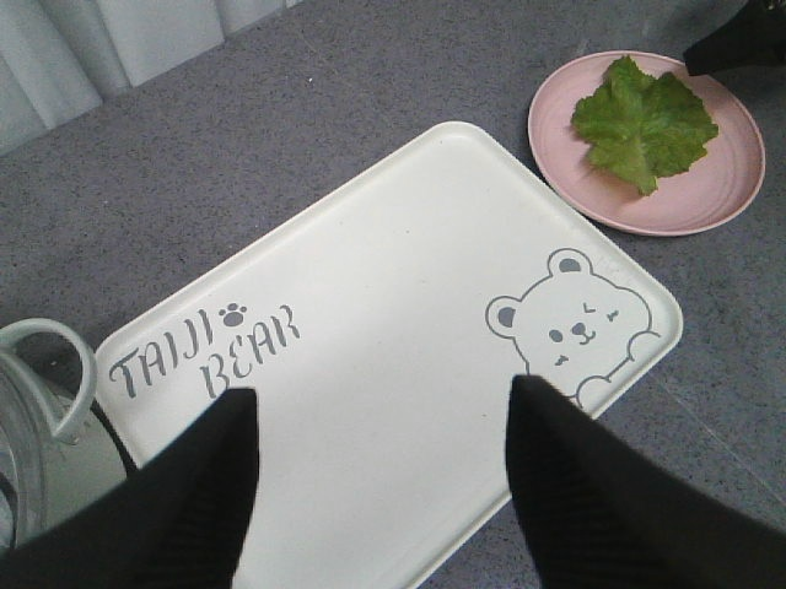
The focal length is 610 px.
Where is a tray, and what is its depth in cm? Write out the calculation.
Pixel: (381, 319)
Edges: (282, 225), (502, 503)
Size in the image = √((502 − 282)² + (503 − 225)²) = 355 px
Real size ≈ 26.6 cm
Depth = focal length × real size ÷ size in the image = 610 × 26.6 ÷ 355 = 45.7 cm
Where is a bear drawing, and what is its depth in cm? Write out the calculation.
Pixel: (577, 325)
Edges: (532, 286), (619, 367)
Size in the image = √((619 − 532)² + (367 − 286)²) = 119 px
Real size ≈ 8.7 cm
Depth = focal length × real size ÷ size in the image = 610 × 8.7 ÷ 119 = 44.6 cm
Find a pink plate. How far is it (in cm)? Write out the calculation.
Pixel: (700, 199)
Edges: (538, 91), (752, 198)
Size in the image = √((752 − 538)² + (198 − 91)²) = 239 px
Real size ≈ 19.7 cm
Depth = focal length × real size ÷ size in the image = 610 × 19.7 ÷ 239 = 50.3 cm
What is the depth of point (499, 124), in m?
0.563
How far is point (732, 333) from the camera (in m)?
0.466
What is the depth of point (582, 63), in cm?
57.0
